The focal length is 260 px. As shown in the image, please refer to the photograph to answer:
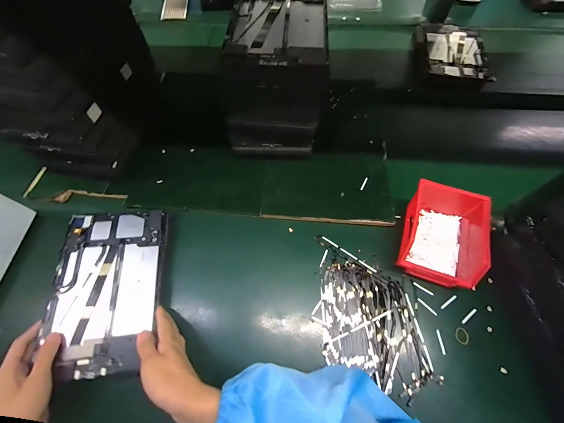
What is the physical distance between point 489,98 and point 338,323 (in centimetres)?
65.0

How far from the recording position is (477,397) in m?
0.346

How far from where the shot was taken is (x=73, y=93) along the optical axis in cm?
36.8

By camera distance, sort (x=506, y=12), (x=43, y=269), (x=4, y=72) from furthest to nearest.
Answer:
(x=506, y=12), (x=43, y=269), (x=4, y=72)

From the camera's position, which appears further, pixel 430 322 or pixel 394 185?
pixel 394 185

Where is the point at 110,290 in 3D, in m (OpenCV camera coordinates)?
(-0.261, 0.120, 0.391)

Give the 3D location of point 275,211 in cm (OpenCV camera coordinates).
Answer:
(-1.1, 0.0, 46.8)

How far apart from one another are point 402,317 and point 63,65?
1.957 feet

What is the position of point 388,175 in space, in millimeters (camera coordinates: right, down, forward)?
(205, -69, 494)

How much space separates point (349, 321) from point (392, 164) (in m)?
0.311

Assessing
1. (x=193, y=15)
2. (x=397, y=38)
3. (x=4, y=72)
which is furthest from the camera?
(x=193, y=15)

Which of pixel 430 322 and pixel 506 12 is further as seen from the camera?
pixel 506 12

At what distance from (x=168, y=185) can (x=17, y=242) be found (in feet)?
0.882

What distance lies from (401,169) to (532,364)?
341 mm

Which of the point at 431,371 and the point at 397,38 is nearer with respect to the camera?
the point at 431,371

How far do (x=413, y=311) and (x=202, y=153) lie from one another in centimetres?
48.3

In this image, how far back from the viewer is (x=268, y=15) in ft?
1.339

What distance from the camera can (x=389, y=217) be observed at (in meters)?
0.449

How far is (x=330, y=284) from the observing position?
0.410 meters

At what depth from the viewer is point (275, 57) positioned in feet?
1.155

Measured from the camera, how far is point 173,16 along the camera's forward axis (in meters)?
0.860

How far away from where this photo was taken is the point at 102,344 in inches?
13.97

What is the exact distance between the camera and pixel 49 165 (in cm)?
53.0
